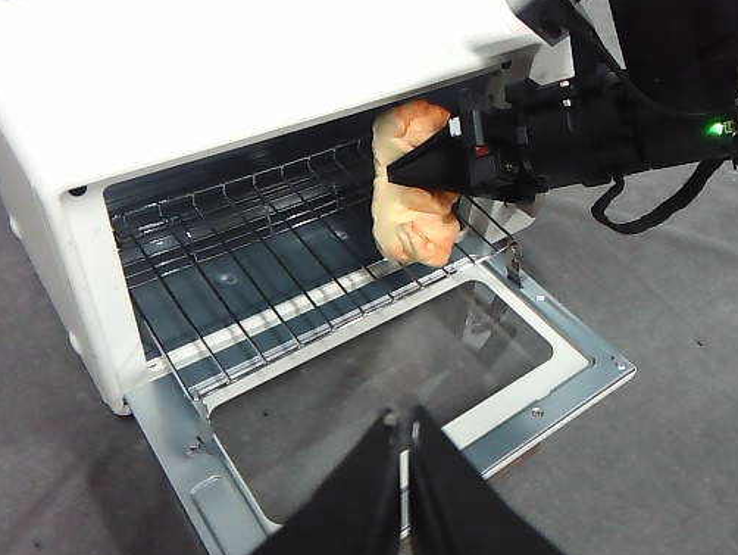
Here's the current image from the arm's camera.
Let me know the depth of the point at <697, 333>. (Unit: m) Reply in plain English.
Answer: In camera coordinates, the point at <697, 333> has a depth of 0.525 meters.
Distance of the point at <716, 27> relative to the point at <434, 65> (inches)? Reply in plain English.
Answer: The point at <716, 27> lies at a distance from the point at <434, 65> of about 5.8 inches.
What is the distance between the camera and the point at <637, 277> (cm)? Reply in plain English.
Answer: The point at <637, 277> sits 56.5 centimeters from the camera.
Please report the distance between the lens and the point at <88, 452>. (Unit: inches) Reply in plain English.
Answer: The point at <88, 452> sits 16.4 inches from the camera.
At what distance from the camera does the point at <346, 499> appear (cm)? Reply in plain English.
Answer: The distance between the lens and the point at <346, 499> is 8.7 centimeters.
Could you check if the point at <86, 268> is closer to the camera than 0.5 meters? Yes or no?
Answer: Yes.
